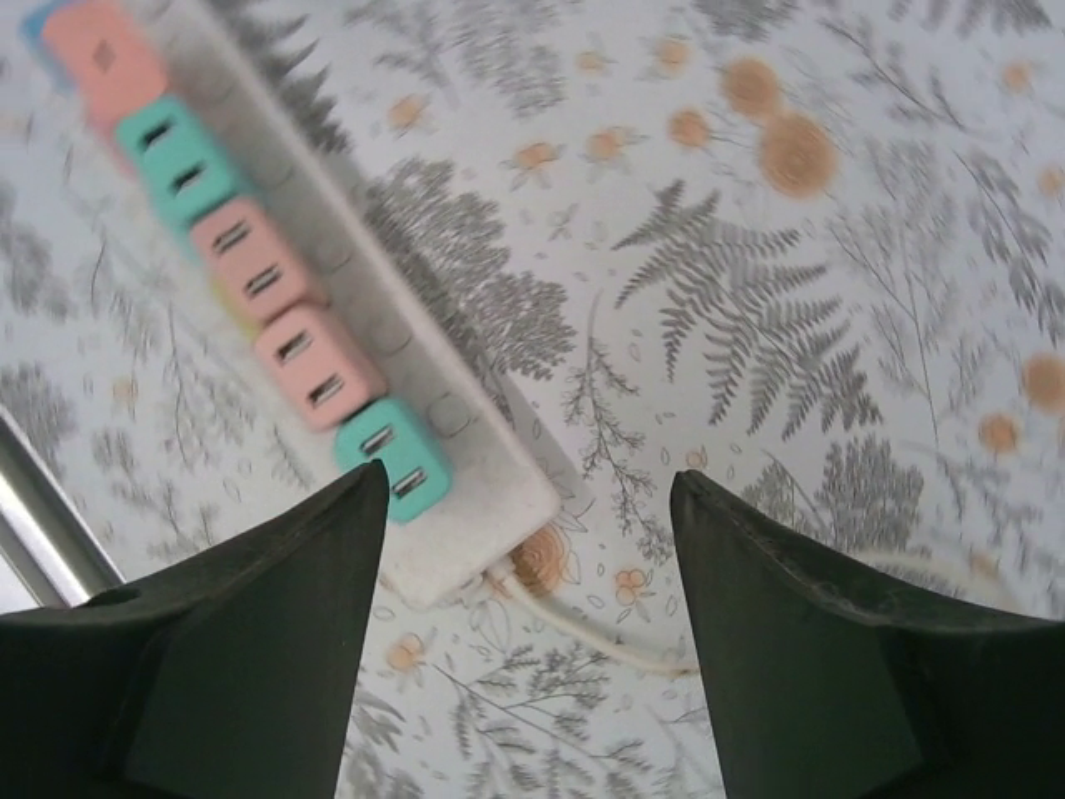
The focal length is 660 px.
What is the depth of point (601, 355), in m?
0.311
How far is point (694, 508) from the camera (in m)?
0.126
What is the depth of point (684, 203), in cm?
31.8
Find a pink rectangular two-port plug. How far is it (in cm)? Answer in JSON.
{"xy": [305, 348], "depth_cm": 22.0}
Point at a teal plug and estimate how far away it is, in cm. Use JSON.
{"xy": [386, 431], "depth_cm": 22.6}
